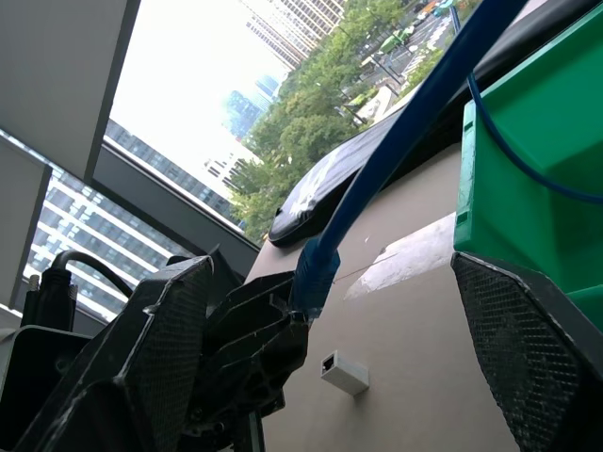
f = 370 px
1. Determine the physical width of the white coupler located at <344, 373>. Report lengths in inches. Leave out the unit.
1.0
